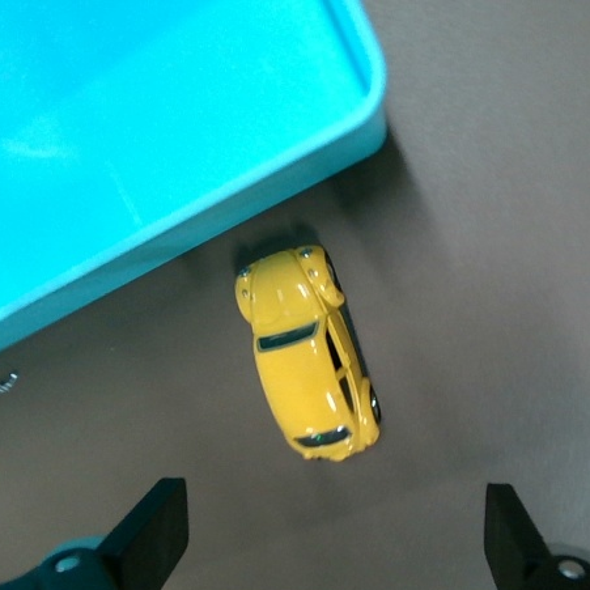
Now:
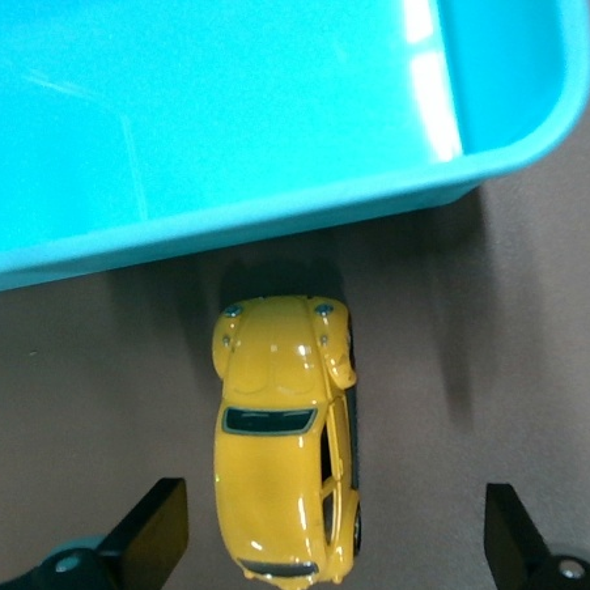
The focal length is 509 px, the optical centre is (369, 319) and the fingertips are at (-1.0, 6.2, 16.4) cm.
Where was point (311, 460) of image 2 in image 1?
[323, 353]
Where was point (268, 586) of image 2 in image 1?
[323, 462]
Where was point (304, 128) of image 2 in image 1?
[247, 126]
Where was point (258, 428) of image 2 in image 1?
[282, 343]
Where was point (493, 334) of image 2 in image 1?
[433, 237]
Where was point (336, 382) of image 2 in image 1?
[329, 301]
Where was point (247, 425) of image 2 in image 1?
[275, 344]
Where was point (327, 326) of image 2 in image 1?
[311, 263]
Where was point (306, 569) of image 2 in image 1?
[342, 433]
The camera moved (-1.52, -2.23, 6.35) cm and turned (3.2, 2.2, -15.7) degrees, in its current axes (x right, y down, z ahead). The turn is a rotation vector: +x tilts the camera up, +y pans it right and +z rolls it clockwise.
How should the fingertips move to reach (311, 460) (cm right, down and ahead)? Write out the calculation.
Match in image 1: (323, 353)
Lens distortion: small
Without the rotation = (323, 353) rotated by (-3.2, -2.2, 15.7) degrees = (292, 365)
Parallax in y = 365 - 460 = -95 px
Pixels from centre = 365 - 319 = 46 px
Depth = (focal length * move down - pixels from centre * move ahead) / parallax = (509 * (-2.23) - 46 * 6.35) / (-95) = (-1135.07 - 292.1) / (-95) = -1427.17 / (-95) = 15.0 cm
Right of the camera = (x - centre x) * depth / focal length = (311 - 369) * 15.0 / 509 = -1.7 cm
Down from the camera = (y - centre y) * depth / focal length = (460 - 319) * 15.0 / 509 = 4.2 cm
From the fingertips = (right, down, depth) - fingertips = (-1.7, 4.2, 15.0) - (-1.0, 6.2, 16.4) = (-0.7, -2.0, -1.4) cm
Between the fingers? no
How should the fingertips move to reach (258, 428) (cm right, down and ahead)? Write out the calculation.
Match in image 1: (282, 343)
Lens distortion: small
Without the rotation = (282, 343) rotated by (-3.2, -2.2, 15.7) degrees = (255, 344)
Parallax in y = 344 - 428 = -84 px
Pixels from centre = 344 - 319 = 25 px
Depth = (focal length * move down - pixels from centre * move ahead) / parallax = (509 * (-2.23) - 25 * 6.35) / (-84) = (-1135.07 - 158.75) / (-84) = -1293.82 / (-84) = 15.4 cm
Right of the camera = (x - centre x) * depth / focal length = (258 - 369) * 15.4 / 509 = -3.4 cm
Down from the camera = (y - centre y) * depth / focal length = (428 - 319) * 15.4 / 509 = 3.3 cm
From the fingertips = (right, down, depth) - fingertips = (-3.4, 3.3, 15.4) - (-1.0, 6.2, 16.4) = (-2.4, -2.9, -1.0) cm
Between the fingers? no
